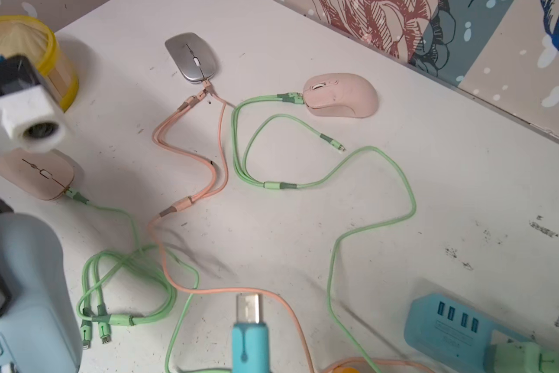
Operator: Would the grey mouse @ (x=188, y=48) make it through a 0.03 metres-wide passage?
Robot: No
